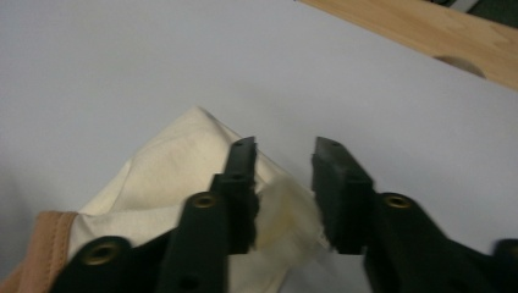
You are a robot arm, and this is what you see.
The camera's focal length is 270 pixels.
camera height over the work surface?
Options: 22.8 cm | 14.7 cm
14.7 cm

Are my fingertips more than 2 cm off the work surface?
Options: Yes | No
Yes

